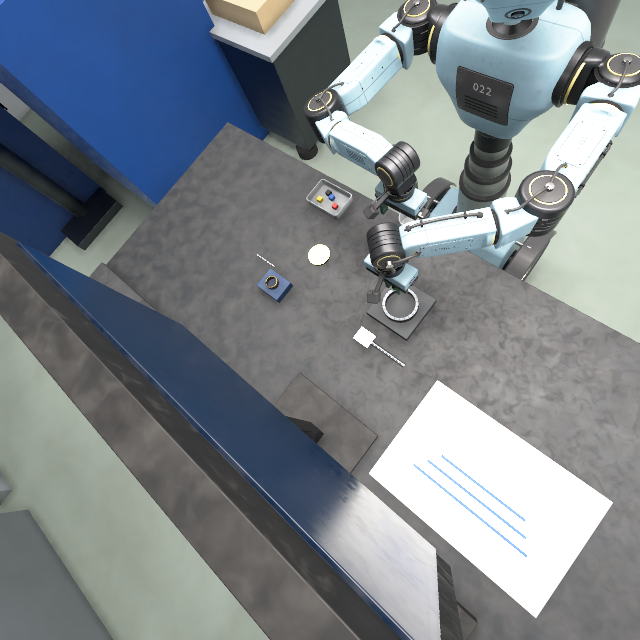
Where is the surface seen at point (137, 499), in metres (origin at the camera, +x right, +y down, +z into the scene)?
(-0.907, 0.892, 2.005)

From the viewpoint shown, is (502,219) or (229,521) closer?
(229,521)

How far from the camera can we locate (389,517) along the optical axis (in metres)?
0.681

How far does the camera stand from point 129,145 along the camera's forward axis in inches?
74.07

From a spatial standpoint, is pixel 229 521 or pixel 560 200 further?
pixel 560 200

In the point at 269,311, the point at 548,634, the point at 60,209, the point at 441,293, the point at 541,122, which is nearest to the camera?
the point at 548,634

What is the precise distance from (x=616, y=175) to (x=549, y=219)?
5.192 ft

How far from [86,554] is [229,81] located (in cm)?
248.9

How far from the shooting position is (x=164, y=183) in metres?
2.137

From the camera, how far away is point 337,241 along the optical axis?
126.4cm

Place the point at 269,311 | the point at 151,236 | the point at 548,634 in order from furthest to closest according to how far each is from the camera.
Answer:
the point at 151,236, the point at 269,311, the point at 548,634

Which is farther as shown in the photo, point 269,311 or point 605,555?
point 269,311

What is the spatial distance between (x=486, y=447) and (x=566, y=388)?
24.1 cm

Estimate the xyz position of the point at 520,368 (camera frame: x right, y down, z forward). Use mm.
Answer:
(507, 123, 1021)

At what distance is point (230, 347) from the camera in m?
1.248

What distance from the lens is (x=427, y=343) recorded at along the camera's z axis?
43.25 inches

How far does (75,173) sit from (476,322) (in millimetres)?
2576

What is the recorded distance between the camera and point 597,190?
6.196 ft

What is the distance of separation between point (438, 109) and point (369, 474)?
205.2 centimetres

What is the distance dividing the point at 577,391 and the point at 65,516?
237.6 centimetres

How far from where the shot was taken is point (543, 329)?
1035 millimetres

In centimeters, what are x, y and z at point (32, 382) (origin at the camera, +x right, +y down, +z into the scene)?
(-170.4, 37.1, 239.3)

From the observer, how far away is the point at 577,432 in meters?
0.948
